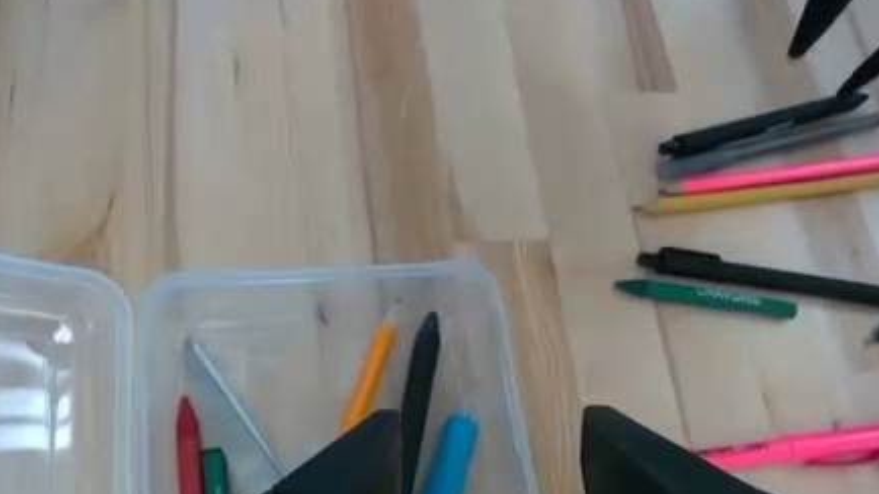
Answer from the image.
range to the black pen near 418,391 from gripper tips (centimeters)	14.3
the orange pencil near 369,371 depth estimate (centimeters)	25.3
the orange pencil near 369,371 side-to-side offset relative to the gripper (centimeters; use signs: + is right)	-3.6
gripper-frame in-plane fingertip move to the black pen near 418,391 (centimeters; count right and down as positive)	(-1.7, 5.4)
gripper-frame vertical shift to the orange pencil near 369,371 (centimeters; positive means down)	4.7
